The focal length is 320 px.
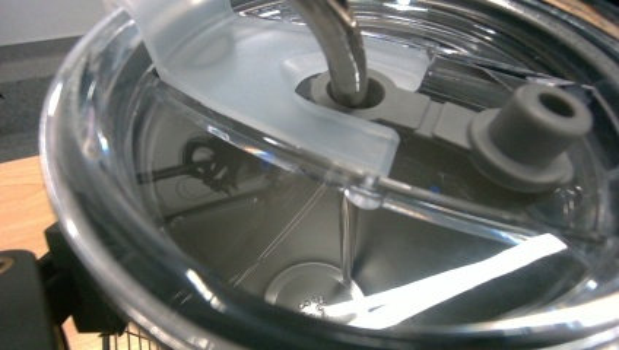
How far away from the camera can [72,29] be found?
4.450ft

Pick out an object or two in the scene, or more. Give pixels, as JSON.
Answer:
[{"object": "grey plug", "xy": [529, 131]}, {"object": "metal straw", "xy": [336, 44]}, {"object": "clear lid", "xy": [278, 88]}]

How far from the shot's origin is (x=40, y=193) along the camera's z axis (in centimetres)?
26.9

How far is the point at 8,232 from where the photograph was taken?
0.247 metres

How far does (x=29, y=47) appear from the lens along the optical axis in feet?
4.571

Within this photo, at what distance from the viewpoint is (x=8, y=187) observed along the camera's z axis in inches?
10.70

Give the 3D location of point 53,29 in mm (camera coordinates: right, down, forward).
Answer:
(-1087, -618, 1334)

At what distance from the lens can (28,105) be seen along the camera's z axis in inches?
46.99

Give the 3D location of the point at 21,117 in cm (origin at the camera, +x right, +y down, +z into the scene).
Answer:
(-106.0, -21.3, 115.6)

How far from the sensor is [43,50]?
1.387 metres

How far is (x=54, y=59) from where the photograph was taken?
4.455 feet
